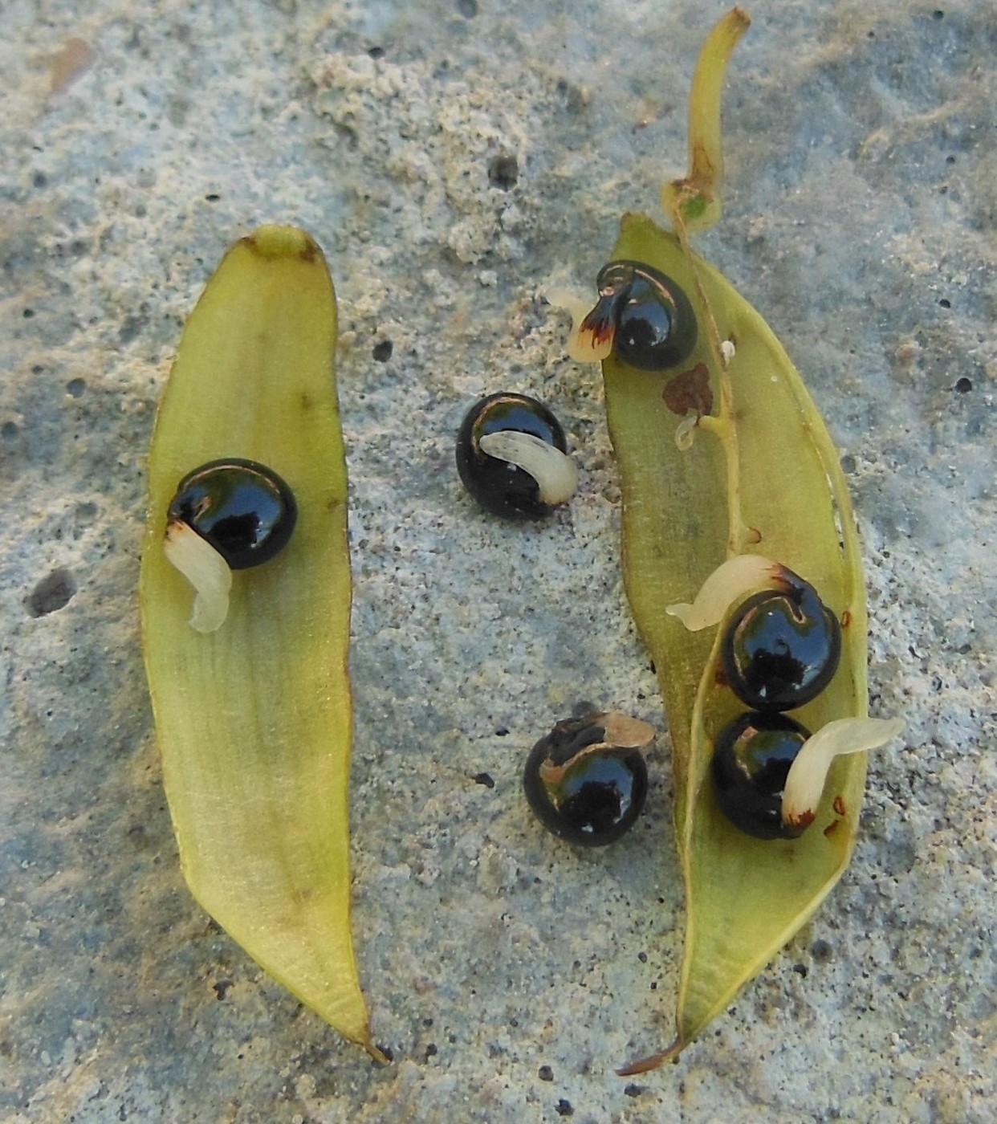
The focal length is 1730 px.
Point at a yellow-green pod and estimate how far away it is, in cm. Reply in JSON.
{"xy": [707, 513], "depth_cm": 7.5}
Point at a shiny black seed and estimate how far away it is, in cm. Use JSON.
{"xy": [584, 783], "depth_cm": 6.9}
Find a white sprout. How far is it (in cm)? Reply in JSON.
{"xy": [823, 759], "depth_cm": 6.7}
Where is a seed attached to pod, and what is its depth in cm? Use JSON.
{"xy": [226, 530], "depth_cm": 7.1}
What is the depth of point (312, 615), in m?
0.072
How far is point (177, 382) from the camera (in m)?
0.074
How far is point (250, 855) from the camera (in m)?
0.068
